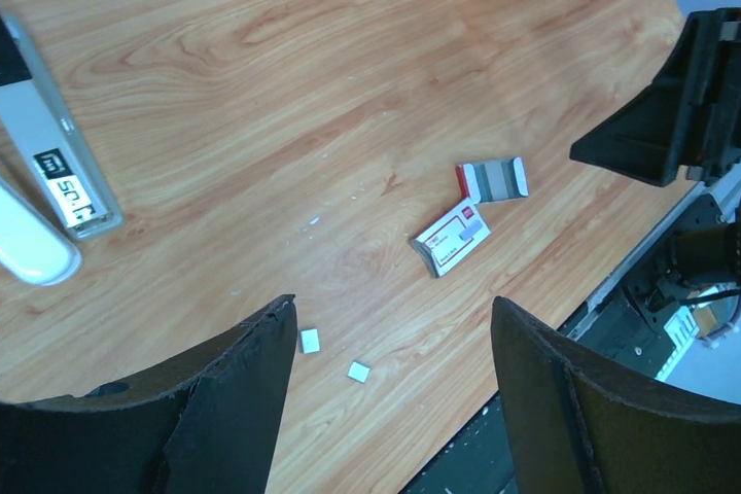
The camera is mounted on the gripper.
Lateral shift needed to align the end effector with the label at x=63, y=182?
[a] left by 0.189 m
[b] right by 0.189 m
a
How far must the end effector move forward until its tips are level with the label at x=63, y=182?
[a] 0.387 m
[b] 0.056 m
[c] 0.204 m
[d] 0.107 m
d
